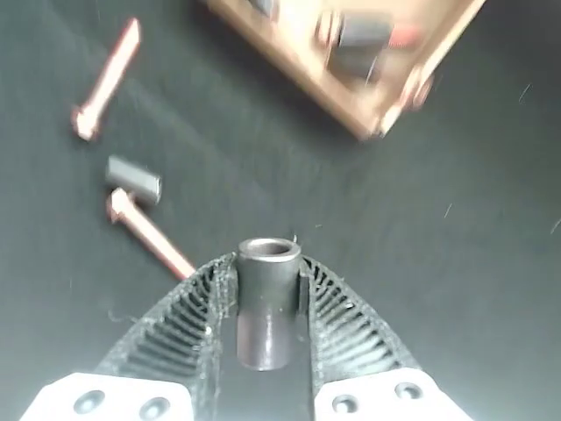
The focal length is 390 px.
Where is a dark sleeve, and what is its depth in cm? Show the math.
Position in the image: (267, 321)
Endpoints: (268, 238), (268, 370)
Size in the image = 370 - 238 = 132 px
Real size ~ 4.0 cm
Distance from the camera = focal length * real size / size in the image = 390 * 4.0 / 132 = 11.8 cm
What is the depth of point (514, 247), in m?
0.295
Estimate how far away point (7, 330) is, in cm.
25.9
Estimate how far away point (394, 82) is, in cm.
25.7
